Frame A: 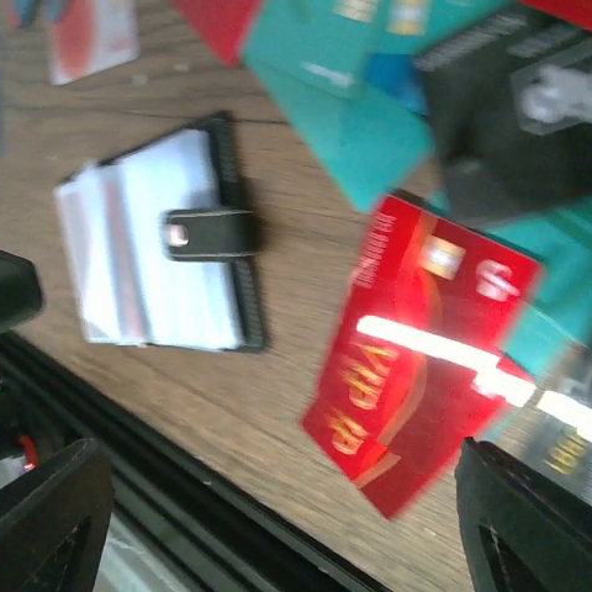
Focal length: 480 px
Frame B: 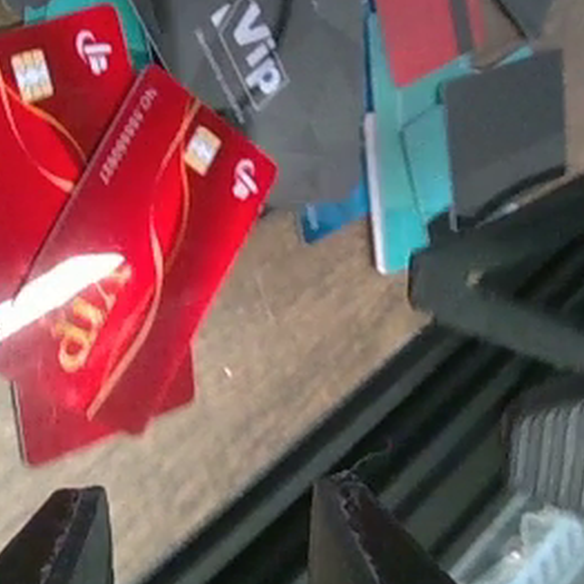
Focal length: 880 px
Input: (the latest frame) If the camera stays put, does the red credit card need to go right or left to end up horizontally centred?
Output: right
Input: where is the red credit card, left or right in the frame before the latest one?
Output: right
